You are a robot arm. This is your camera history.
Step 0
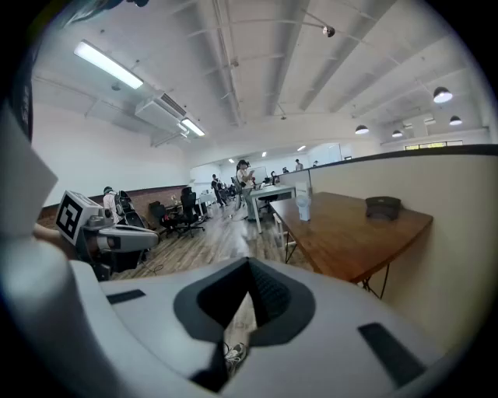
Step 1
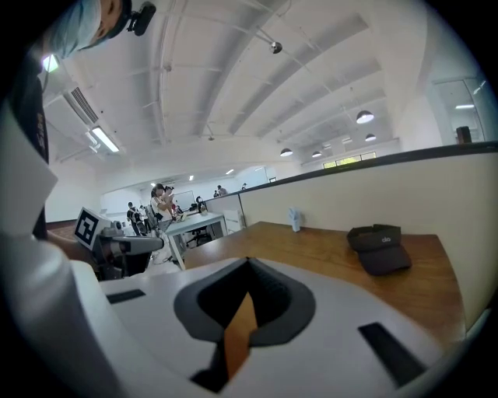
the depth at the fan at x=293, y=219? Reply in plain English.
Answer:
Approximately 0.57 m.
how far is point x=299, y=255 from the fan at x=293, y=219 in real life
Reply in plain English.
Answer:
It comes to 0.22 m.
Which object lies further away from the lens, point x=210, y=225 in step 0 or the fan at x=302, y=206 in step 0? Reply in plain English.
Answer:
It's point x=210, y=225 in step 0.
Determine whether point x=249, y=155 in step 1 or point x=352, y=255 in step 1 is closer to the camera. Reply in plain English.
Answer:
Point x=352, y=255 in step 1 is in front.
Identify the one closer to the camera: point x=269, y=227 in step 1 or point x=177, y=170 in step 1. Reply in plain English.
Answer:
Closer: point x=269, y=227 in step 1
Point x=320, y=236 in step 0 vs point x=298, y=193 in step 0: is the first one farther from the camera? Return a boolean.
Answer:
false
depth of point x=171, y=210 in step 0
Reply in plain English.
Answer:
That's 3.42 m.
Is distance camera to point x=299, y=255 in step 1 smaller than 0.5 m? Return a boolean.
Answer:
true
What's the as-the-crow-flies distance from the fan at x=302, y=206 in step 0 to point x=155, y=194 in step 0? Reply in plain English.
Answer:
Just about 4.09 m.
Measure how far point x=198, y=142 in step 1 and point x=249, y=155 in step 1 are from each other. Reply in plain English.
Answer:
Roughly 2.19 m in a straight line.
